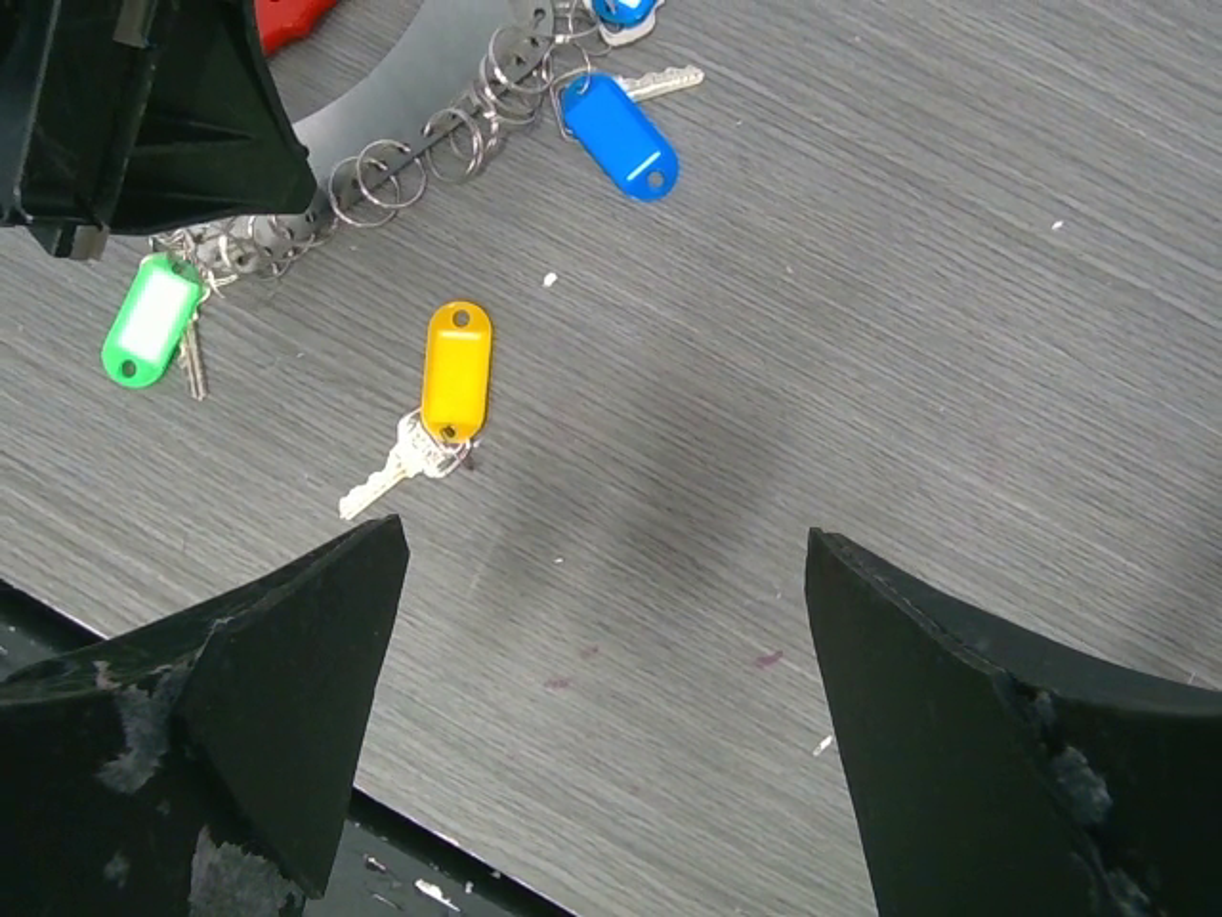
[request] In normalised coordinates running from -1 at the left edge to +1 at the right edge, is the green-tagged key seen at x=163, y=300's horizontal coordinate positive or negative?
[reply] Negative.
[request] Seen from the camera, which direction should I sweep my arm to get from the silver key seen at x=669, y=81 over to the green-tagged key seen at x=163, y=300: right or left?
[reply] Left.
